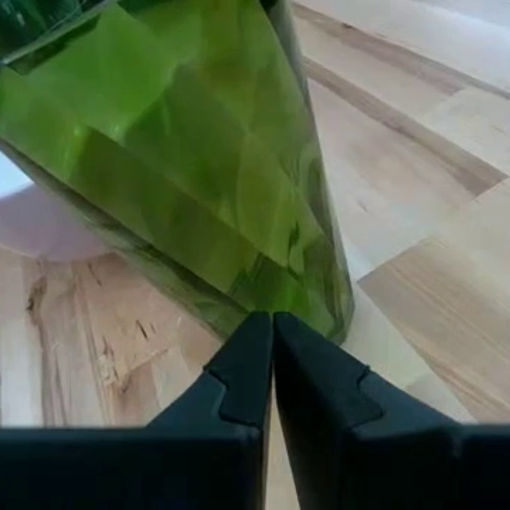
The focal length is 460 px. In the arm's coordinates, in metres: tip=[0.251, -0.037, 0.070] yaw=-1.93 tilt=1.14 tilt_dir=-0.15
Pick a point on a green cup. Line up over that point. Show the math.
Green cup: pixel (176, 156)
Where the gripper would land: (357, 452)
Offset right in the image ≈ -0.009 m
Offset up in the image ≈ 0.029 m
Image right, in the arm's axes = (cos(yaw), sin(yaw)) = (cos(-1.93), sin(-1.93)) = (-0.352, -0.936)
Image up, in the arm's axes = (-sin(yaw), cos(yaw)) = (0.936, -0.352)
Move = offset right × image right + offset up × image up = -0.009 × (-0.352, -0.936) + 0.029 × (0.936, -0.352) = (0.030, -0.002) m
Goal = tip + move = (0.251, -0.037) + (0.030, -0.002) = (0.281, -0.039) m
Distance to move = √(0.030² + (-0.002)²) = 0.030 m
Lined up before the move (within 0.02 m)? 0.030 ≥ 0.02, so no
